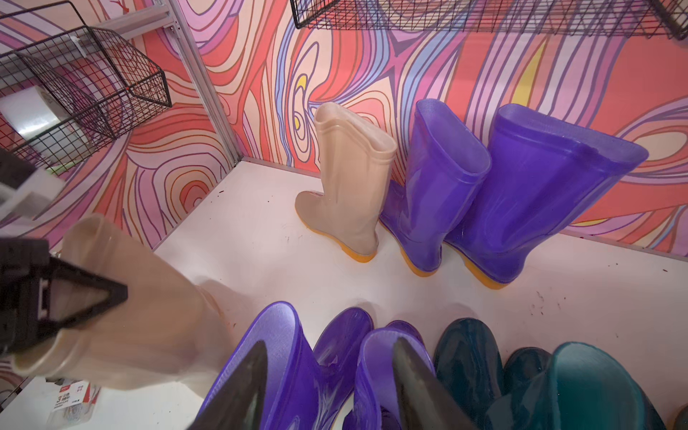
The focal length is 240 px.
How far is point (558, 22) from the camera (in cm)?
34.7
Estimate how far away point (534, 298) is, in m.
0.430
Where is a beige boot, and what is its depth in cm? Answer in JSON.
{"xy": [340, 214], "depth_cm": 45.4}
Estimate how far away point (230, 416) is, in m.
0.062
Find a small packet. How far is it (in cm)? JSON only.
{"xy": [77, 396], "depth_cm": 38.9}
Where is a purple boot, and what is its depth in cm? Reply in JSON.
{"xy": [424, 209], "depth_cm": 36.5}
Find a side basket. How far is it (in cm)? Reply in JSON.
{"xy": [101, 88], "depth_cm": 48.5}
